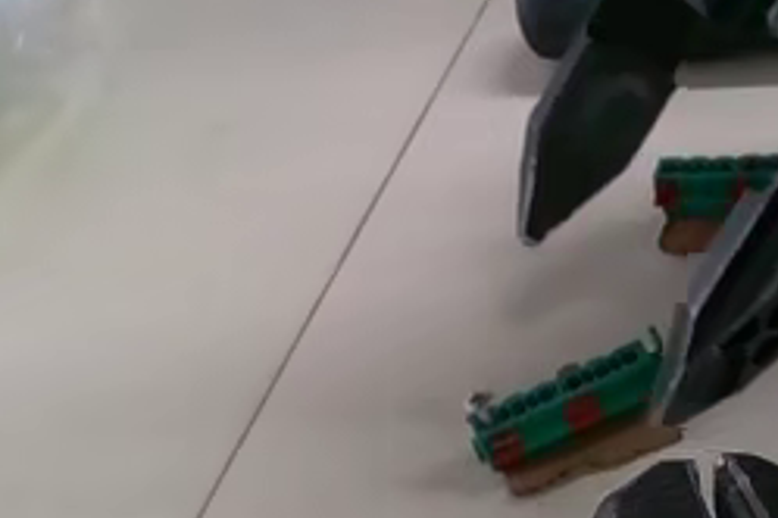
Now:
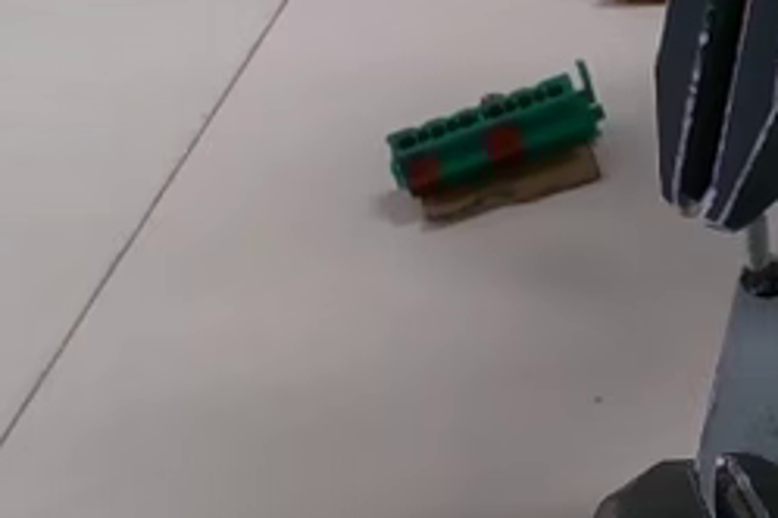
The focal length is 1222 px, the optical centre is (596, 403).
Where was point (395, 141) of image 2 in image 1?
[477, 424]
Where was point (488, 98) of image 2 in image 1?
[565, 369]
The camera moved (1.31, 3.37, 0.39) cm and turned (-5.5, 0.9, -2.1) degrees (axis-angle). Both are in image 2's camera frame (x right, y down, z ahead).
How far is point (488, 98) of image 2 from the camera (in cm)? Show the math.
Match in image 1: (565, 369)
Lens distortion: small
With the camera's turn undone = (565, 369) rotated by (5.5, -0.9, 2.1) degrees = (549, 249)
Shift in y = 249 - 98 = 151 px
Pixels from centre = 249 - 403 = -154 px
Depth = (focal length · move down - pixels from centre · move ahead) / shift = (1222 · 3.37 - (-154) · 0.39) / 151 = (4118.14 - (-60.06)) / 151 = 4178.2 / 151 = 27.7 cm
